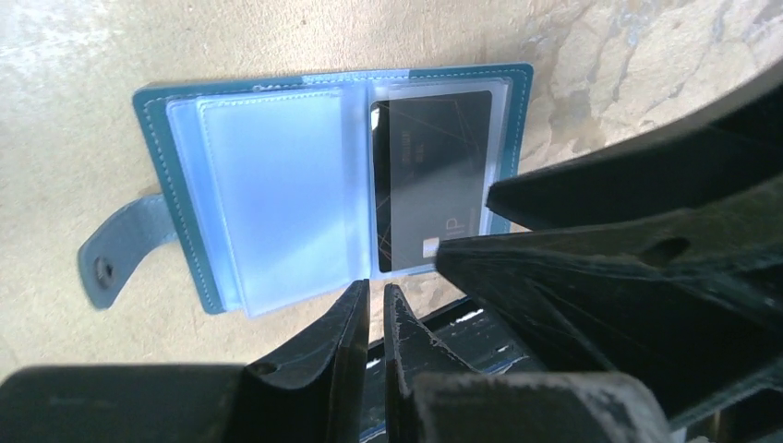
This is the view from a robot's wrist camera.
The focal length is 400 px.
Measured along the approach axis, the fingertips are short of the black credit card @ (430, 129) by 0.06 m.
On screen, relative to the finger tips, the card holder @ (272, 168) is higher.
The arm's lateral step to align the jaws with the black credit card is 0.02 m right.
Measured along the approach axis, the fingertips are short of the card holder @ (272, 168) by 0.04 m.
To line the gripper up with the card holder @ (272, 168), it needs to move 0.04 m left.
